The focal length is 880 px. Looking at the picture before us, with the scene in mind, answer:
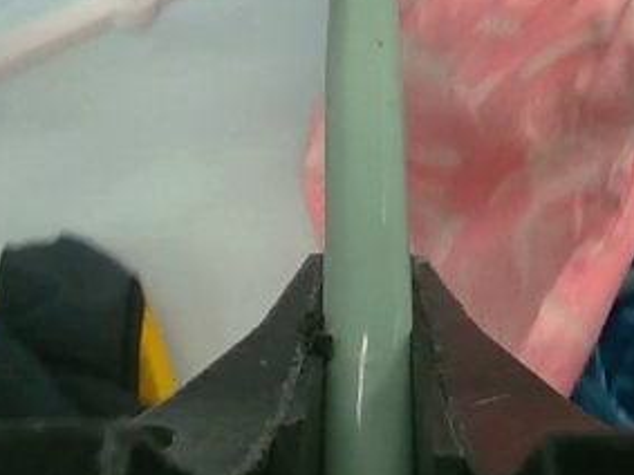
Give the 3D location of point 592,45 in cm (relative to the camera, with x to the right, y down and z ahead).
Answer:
(11.3, -7.8, 34.8)

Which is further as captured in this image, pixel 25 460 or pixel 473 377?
pixel 473 377

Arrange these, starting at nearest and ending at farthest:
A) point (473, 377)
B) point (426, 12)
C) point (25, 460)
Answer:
1. point (25, 460)
2. point (473, 377)
3. point (426, 12)

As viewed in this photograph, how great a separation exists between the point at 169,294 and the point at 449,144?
0.973 ft

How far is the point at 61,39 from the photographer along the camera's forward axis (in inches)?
29.93

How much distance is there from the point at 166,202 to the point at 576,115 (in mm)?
418

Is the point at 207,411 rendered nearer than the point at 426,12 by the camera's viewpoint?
Yes

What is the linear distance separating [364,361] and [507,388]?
2.0 cm

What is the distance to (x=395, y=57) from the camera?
5.00 inches

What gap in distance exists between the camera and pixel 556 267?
0.366m

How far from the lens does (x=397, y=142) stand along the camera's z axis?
0.119 m

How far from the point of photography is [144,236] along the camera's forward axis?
692 millimetres

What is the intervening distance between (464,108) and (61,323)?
27.2 cm

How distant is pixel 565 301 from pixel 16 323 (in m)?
0.323

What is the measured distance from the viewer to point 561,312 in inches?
14.12

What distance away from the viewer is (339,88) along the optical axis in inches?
4.84

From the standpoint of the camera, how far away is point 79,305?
1.747 ft

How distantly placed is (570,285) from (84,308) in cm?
30.1

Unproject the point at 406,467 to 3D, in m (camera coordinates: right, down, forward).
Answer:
(0.010, 0.025, 0.099)

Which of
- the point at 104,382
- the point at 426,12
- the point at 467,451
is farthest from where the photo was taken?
the point at 104,382

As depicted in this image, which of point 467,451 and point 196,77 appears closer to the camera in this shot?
point 467,451

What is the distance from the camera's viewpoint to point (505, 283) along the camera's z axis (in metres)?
0.408

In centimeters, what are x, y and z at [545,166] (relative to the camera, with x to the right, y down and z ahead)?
(10.4, -3.2, 39.1)
